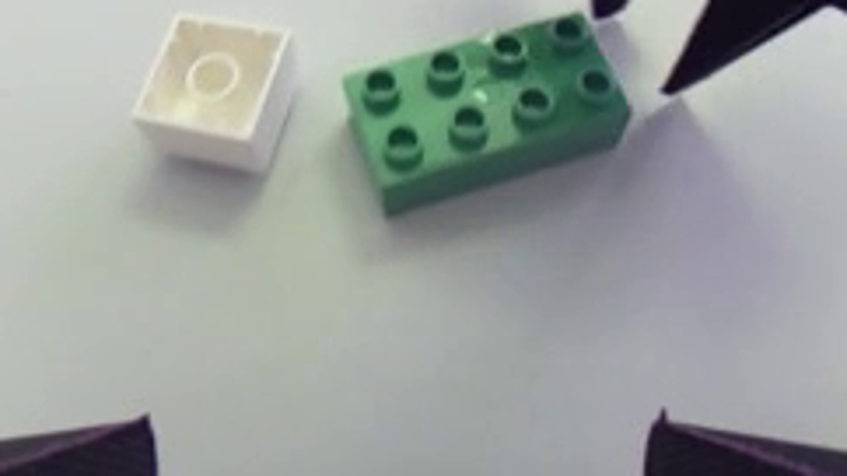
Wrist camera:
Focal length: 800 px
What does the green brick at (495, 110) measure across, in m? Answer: 0.035 m
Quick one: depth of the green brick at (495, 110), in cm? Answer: 18.2 cm
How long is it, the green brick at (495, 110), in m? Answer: 0.062 m
